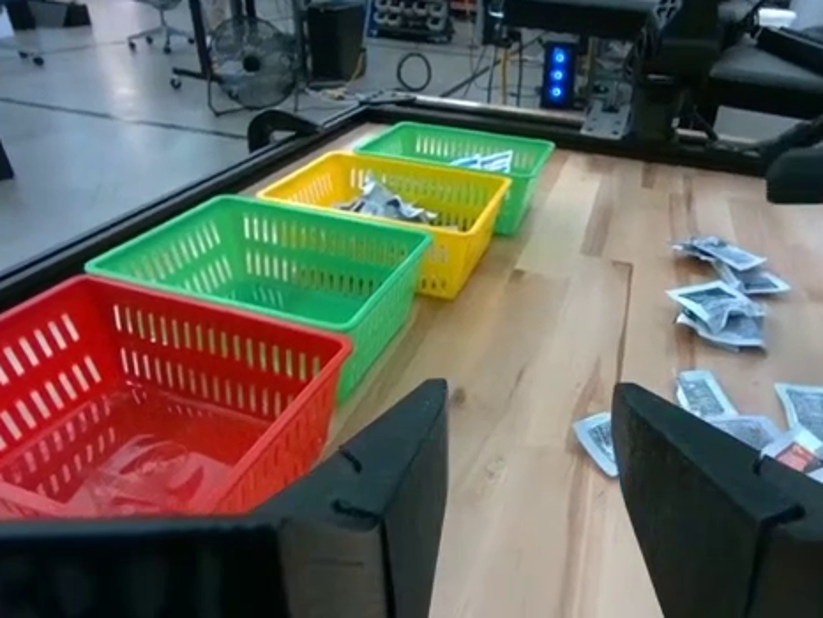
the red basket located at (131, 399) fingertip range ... 10.4 inches.
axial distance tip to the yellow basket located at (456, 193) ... 14.6 inches.
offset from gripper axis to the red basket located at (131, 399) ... Left 7.5 inches and down 3.5 inches.
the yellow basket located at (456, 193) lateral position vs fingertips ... Left 1.3 inches.
